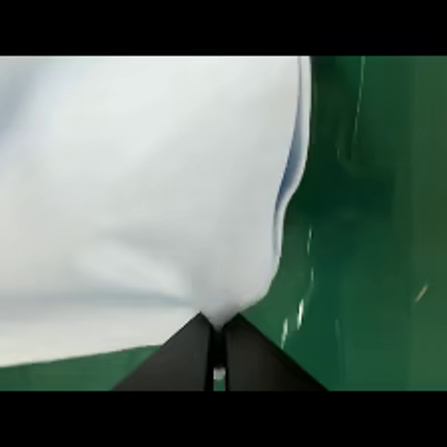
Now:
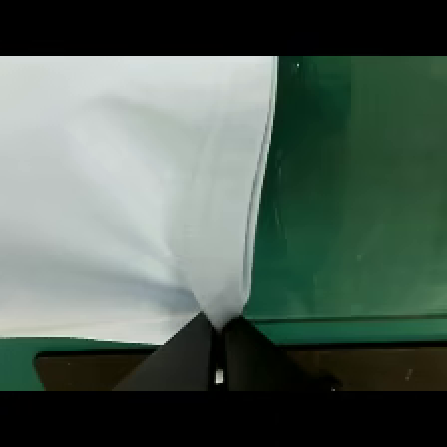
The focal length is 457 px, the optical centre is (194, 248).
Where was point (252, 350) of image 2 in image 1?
on the gripper
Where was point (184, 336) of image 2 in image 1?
on the gripper
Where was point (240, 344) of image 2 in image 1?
on the gripper
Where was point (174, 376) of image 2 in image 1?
on the gripper
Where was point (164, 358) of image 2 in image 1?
on the gripper
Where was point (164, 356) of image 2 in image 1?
on the gripper
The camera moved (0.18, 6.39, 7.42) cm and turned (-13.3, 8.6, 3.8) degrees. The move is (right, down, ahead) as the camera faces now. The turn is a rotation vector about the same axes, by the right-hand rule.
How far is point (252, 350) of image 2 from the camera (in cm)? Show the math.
In image 1: it moves with the camera, so can't triangulate
Depth ≈ 12.8 cm
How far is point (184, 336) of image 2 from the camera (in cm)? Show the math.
In image 1: it moves with the camera, so can't triangulate
Depth ≈ 13.9 cm
